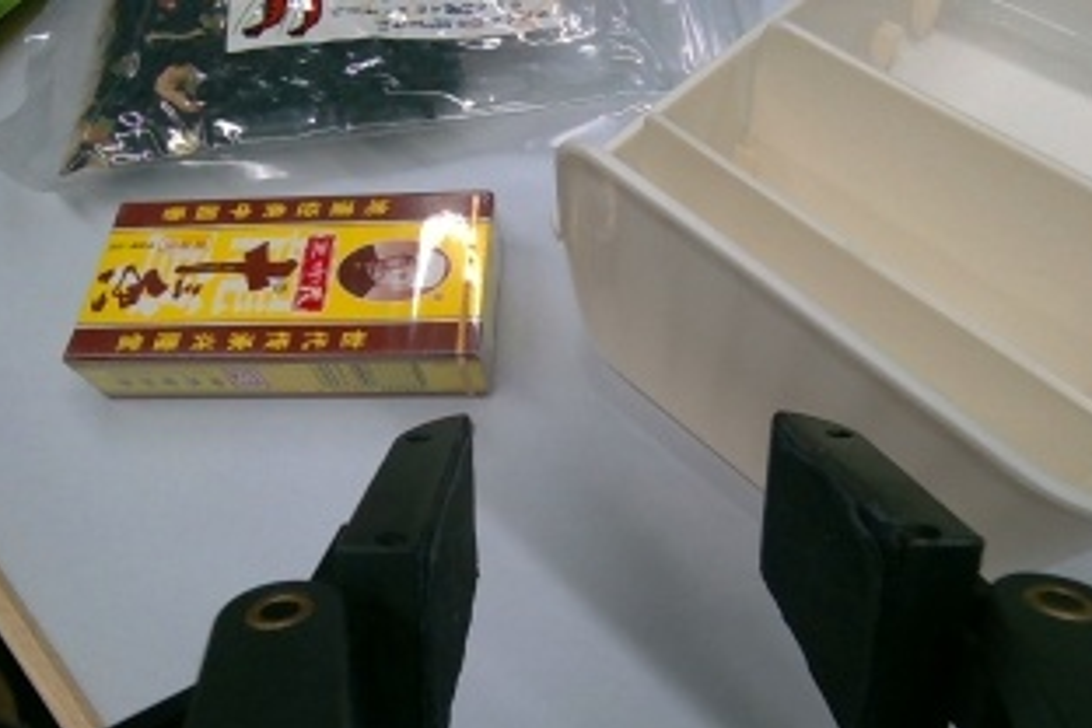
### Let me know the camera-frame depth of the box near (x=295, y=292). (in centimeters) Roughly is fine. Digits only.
22

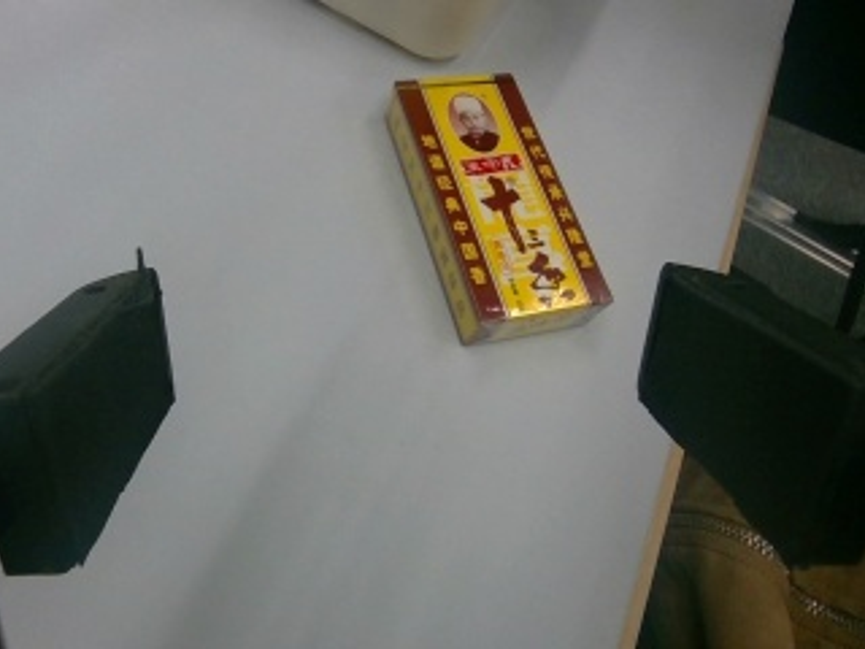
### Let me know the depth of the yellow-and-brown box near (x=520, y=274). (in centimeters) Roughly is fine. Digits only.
23

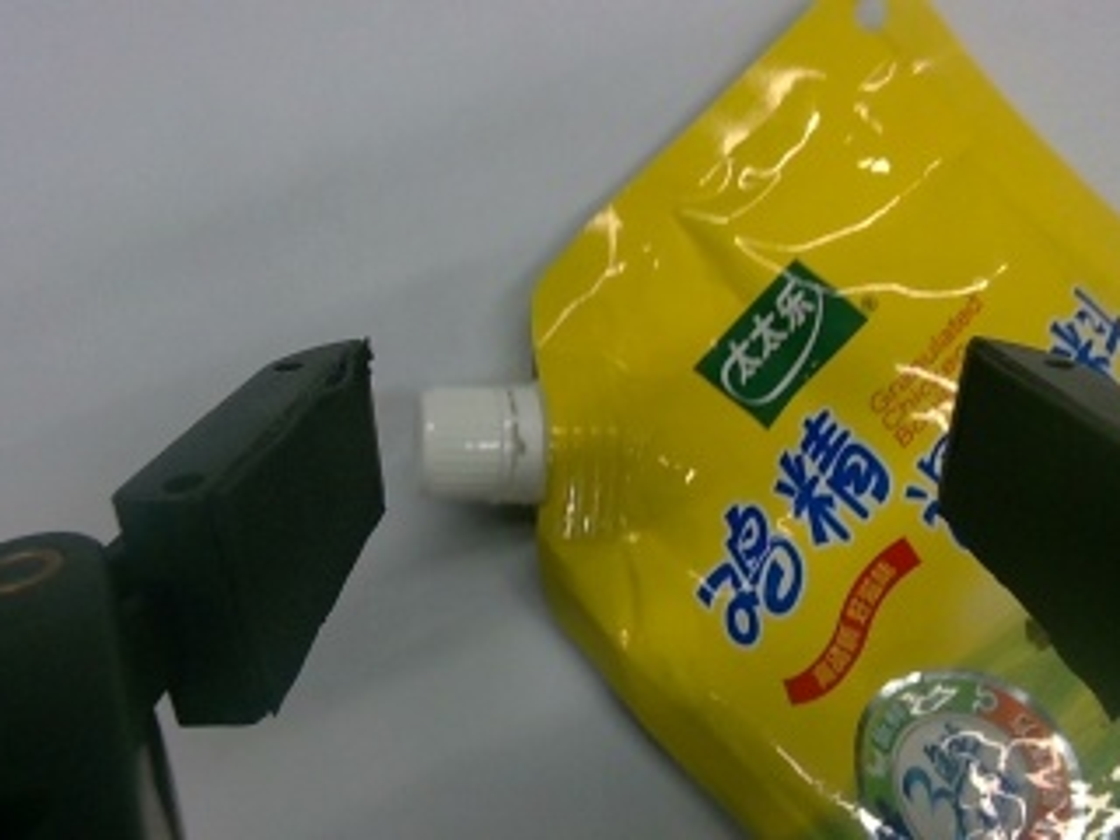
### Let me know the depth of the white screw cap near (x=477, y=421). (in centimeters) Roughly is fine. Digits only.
13

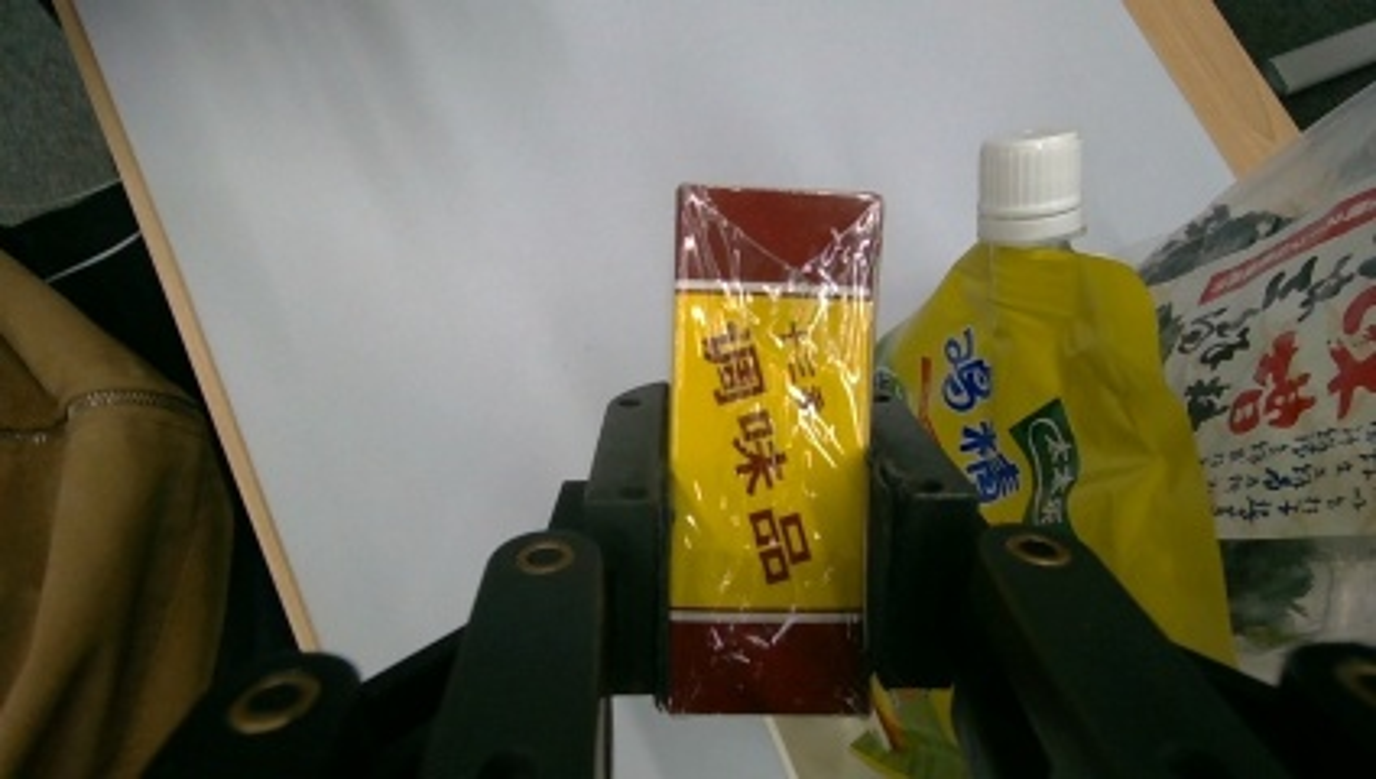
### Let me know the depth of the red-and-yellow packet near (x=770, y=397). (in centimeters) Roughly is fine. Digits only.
8

